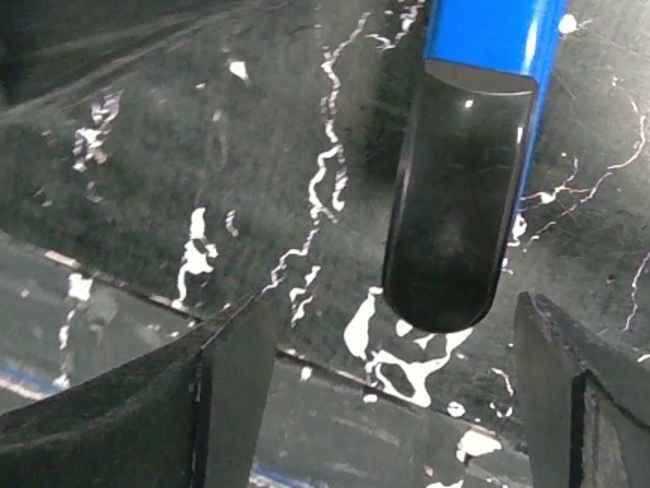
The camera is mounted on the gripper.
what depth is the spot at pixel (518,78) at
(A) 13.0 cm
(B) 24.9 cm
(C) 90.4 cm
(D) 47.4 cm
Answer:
(A) 13.0 cm
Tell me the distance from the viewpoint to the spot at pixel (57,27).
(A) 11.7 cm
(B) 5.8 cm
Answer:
(A) 11.7 cm
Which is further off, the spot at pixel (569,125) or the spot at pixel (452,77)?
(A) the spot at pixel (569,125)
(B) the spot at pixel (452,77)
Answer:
(A) the spot at pixel (569,125)
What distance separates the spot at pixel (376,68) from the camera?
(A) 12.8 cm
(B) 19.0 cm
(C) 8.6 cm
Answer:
(B) 19.0 cm
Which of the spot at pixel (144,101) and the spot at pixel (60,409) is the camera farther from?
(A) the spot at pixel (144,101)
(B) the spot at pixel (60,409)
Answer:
(A) the spot at pixel (144,101)
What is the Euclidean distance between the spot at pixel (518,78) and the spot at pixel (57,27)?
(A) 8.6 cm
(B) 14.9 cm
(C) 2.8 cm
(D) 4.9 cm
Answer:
(A) 8.6 cm
